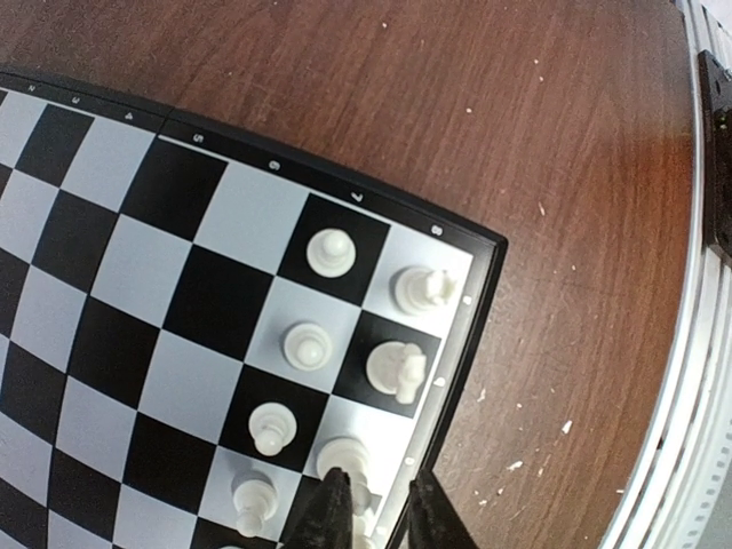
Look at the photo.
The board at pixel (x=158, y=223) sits 12.0 cm from the camera.
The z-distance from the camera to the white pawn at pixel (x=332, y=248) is 12.6 cm.
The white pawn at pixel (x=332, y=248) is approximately 1.6 cm in width.
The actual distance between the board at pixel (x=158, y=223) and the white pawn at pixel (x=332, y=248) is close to 6.3 cm.
